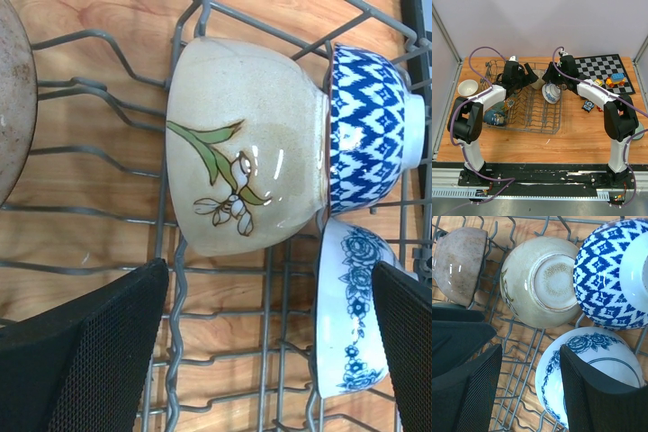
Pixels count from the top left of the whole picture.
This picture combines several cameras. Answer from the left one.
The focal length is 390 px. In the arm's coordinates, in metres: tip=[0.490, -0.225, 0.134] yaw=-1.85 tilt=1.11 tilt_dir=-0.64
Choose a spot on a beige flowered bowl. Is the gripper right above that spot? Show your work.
Beige flowered bowl: at (241, 144)
Spot straight below the gripper: (163, 265)
Offset right in the image ≈ -0.007 m, after correcting for the viewing angle (in raw pixels, the point is right of the landing spot)
Offset up in the image ≈ 0.050 m
Image right, in the arm's axes = (cos(yaw), sin(yaw)) = (cos(-1.85), sin(-1.85)) = (-0.276, -0.961)
Image up, in the arm's axes = (-sin(yaw), cos(yaw)) = (0.961, -0.276)
Move = offset right × image right + offset up × image up = -0.007 × (-0.276, -0.961) + 0.050 × (0.961, -0.276) = (0.050, -0.007) m
New position = tip + move = (0.490, -0.225) + (0.050, -0.007) = (0.540, -0.232) m
Length of the move = √(0.050² + (-0.007)²) = 0.050 m
Lined up (within 0.02 m)? 0.050 ≥ 0.02, so no
